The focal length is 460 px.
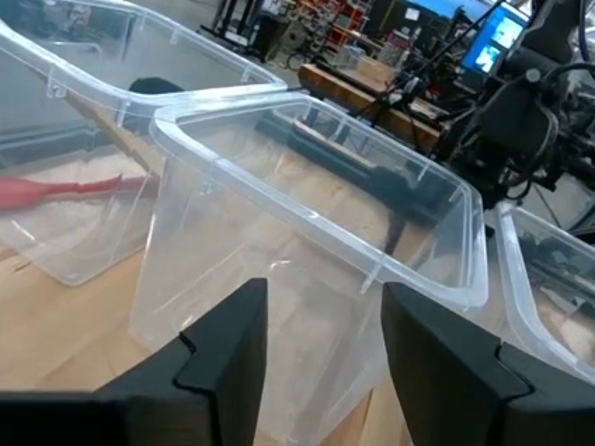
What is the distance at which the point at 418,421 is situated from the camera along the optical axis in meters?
0.086

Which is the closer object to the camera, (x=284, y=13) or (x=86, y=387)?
(x=86, y=387)

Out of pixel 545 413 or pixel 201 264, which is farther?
pixel 201 264

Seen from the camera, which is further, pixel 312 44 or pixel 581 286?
pixel 312 44

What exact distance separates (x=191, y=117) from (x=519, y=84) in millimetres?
323

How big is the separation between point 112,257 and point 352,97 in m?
2.285

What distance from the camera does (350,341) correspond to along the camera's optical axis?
0.779ft

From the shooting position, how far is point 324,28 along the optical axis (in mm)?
3977

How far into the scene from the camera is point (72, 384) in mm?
254

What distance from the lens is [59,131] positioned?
0.262 meters

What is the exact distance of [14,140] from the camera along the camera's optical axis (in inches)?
11.01

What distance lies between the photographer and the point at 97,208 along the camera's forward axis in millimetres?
289

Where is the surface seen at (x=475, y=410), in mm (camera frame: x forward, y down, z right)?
(66, 27, 26)

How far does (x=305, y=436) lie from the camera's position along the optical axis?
0.911 feet

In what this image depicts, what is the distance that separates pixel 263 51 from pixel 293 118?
391.0 cm

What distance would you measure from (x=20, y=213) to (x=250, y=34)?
13.500 feet

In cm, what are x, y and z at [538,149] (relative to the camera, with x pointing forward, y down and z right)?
(41.1, -6.6, 21.5)

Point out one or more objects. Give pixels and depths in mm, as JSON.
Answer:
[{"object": "tubs", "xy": [310, 157], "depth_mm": 452}]
